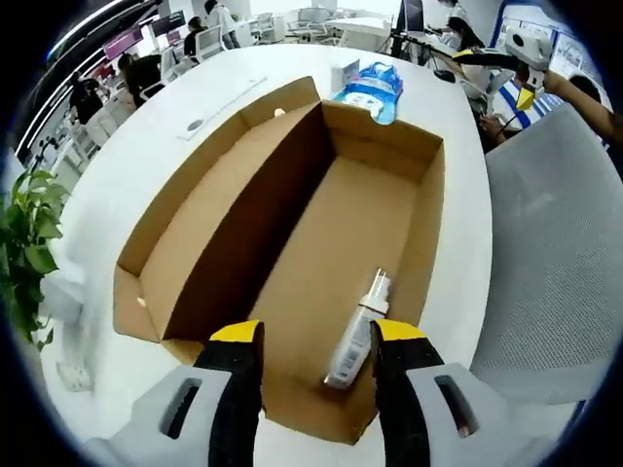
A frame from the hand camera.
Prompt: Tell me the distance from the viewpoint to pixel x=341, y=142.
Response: About 25.3 cm.

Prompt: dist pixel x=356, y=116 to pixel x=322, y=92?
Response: About 24.7 cm.

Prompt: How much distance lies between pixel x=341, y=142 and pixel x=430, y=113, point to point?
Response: About 28.8 cm.

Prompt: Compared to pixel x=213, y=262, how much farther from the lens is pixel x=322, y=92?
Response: About 23.8 cm.

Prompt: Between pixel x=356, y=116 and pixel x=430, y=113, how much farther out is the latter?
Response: About 15.0 cm.

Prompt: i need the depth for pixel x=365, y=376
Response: About 14.5 cm.

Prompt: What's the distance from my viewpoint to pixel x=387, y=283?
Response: About 18.6 cm.

